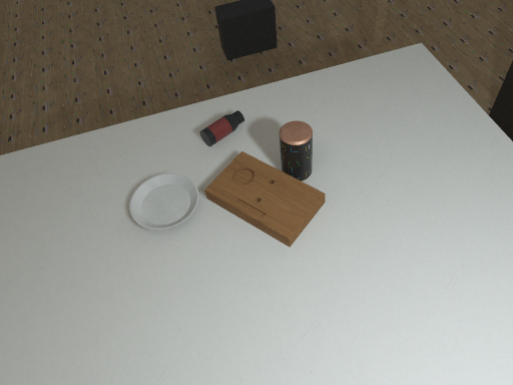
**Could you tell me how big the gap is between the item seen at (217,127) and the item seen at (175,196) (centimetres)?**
10.2

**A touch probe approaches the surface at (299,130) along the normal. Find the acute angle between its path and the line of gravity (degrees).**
0

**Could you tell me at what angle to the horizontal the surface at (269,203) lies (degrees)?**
0

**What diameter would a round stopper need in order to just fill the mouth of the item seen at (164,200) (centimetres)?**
13.9

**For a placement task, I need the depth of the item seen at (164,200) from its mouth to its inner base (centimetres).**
1.4

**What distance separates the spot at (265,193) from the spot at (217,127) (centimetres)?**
21.3

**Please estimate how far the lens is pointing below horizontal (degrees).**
53

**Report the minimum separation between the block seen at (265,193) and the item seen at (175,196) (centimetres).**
1.4

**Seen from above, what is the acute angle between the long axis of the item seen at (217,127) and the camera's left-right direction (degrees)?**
41

